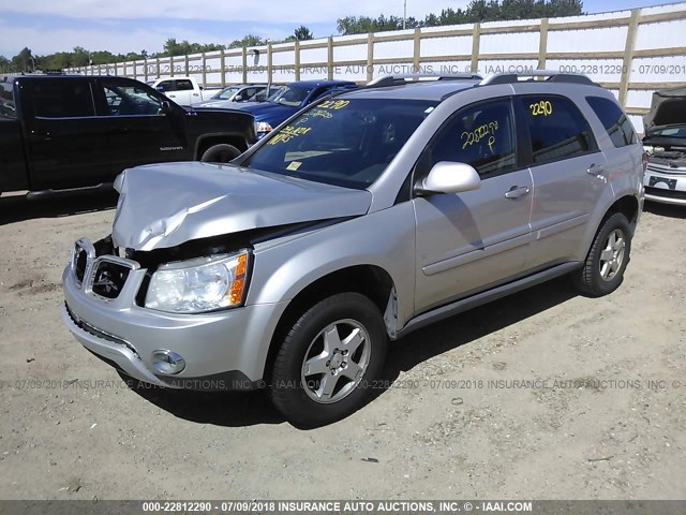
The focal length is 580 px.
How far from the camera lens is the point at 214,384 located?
2.87 meters

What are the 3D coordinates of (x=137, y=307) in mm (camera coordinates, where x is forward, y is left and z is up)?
(2840, 998, -242)

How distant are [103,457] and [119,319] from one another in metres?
0.75

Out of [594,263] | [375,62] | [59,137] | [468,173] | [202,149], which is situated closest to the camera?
[468,173]

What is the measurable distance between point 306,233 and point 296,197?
0.76 feet

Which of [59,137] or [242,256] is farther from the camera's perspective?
[59,137]

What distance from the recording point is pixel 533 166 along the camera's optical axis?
412 cm

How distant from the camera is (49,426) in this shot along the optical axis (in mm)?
3236

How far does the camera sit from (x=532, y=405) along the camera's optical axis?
350 centimetres

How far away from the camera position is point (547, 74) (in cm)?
456

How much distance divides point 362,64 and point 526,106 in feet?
63.5

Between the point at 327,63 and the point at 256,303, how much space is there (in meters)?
22.9

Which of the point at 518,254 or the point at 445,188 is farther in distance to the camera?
the point at 518,254

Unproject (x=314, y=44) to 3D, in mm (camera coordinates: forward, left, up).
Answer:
(24828, 1207, 9040)

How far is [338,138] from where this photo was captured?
13.0 ft

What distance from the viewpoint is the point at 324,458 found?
2998 millimetres

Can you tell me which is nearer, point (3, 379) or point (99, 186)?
point (3, 379)

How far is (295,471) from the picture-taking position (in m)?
2.90

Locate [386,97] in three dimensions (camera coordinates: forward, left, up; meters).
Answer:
(4.05, -0.30, 1.11)

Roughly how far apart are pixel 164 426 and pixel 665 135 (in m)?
8.69

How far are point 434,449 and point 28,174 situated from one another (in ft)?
21.2

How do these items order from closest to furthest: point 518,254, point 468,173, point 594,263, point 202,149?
point 468,173, point 518,254, point 594,263, point 202,149

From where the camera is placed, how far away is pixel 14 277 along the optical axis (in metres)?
5.48
